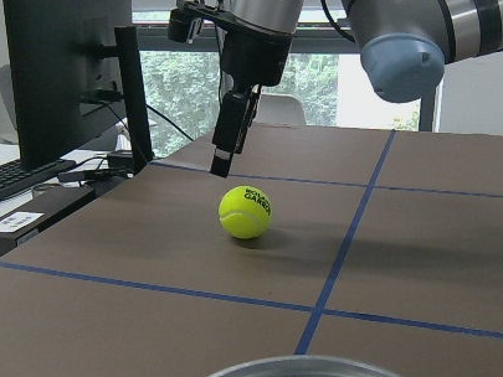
Depth comparison of the monitor @ (77,75) and the ball @ (246,208): the farther is the monitor.
In reality, the ball @ (246,208) is 0.064 m wide.
